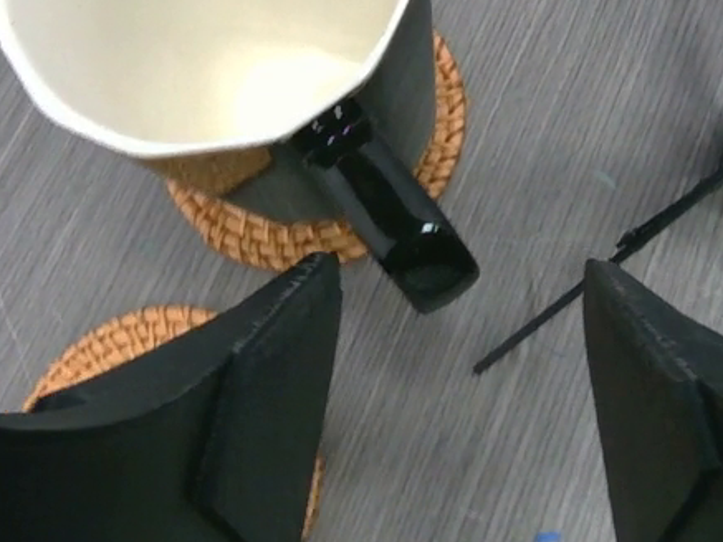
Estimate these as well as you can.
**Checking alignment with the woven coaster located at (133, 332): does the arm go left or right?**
left

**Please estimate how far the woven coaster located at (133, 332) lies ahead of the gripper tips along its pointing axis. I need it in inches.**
1 inch

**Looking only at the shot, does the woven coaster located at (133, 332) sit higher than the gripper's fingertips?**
no

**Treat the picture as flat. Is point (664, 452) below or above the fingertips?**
below

